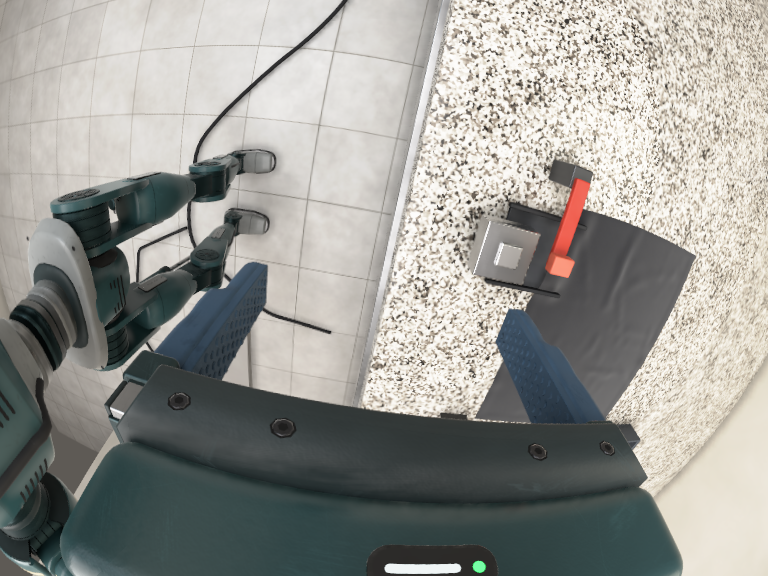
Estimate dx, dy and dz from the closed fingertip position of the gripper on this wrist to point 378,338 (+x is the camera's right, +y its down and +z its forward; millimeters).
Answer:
(-10, 64, 333)

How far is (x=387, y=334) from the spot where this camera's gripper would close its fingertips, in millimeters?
335

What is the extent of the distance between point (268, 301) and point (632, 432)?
4.800 ft

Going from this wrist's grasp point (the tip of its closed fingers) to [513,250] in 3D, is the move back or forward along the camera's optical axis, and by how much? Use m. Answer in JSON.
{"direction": "forward", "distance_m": 0.213}

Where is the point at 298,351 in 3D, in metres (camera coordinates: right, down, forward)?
(-0.424, 0.315, 1.643)

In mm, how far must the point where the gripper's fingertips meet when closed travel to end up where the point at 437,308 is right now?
320

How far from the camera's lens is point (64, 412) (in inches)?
81.20

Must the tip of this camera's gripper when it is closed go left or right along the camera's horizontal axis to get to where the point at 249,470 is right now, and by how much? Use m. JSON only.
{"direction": "left", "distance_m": 0.023}

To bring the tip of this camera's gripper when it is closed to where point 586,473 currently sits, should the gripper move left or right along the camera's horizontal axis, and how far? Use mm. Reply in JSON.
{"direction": "right", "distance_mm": 40}

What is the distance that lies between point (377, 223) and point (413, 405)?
93.4cm

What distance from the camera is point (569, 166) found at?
334mm

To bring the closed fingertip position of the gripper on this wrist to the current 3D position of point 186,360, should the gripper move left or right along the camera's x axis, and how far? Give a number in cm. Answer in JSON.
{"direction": "left", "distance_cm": 5.5}

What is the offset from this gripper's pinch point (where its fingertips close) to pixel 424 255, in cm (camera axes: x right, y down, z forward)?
(4.9, -4.9, 27.7)

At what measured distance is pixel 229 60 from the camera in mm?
1043

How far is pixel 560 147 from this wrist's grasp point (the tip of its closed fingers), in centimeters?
35.5

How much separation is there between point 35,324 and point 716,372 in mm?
1394

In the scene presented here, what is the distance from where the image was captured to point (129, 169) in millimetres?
1213

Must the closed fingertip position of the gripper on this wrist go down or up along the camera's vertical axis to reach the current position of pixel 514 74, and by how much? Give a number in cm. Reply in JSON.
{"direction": "up", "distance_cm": 25.8}

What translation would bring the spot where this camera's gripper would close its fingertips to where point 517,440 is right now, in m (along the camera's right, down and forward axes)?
(0.026, 0.024, -0.090)

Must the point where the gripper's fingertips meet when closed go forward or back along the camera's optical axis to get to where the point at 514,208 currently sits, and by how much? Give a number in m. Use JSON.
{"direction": "forward", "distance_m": 0.234}
